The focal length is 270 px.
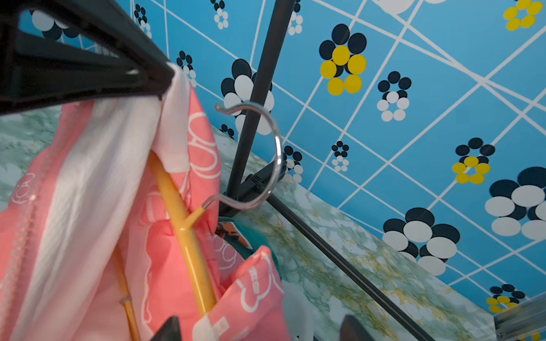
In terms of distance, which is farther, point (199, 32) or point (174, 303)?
point (199, 32)

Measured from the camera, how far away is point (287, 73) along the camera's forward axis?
0.578 meters

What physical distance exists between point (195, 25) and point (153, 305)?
1.987 feet

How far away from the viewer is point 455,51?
17.58 inches

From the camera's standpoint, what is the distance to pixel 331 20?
0.500 m

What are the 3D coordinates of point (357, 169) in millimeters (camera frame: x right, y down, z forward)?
(185, -1, 610)

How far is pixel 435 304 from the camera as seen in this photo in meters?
0.585

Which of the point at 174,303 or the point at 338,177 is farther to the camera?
the point at 338,177

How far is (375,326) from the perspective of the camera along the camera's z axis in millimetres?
497

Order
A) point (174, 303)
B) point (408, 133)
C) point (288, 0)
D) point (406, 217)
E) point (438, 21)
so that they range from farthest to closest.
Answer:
point (406, 217)
point (408, 133)
point (438, 21)
point (288, 0)
point (174, 303)

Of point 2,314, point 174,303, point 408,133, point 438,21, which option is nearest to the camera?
point 2,314

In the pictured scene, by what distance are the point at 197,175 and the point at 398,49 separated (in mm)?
449

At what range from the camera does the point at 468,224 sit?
1.831ft

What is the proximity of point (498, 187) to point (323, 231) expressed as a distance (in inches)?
12.64

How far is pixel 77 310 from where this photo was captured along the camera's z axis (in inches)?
5.40

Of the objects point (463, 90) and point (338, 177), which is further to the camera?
point (338, 177)

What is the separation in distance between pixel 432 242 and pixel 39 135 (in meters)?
0.846

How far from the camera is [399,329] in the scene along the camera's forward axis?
511 millimetres

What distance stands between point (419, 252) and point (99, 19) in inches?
27.84

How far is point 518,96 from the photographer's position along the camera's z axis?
439 mm

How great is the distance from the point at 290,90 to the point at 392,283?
44.3cm

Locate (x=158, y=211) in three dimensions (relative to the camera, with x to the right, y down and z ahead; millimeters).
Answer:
(-79, 27, 176)

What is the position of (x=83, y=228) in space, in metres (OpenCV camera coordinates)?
(-0.097, 0.028, 0.129)
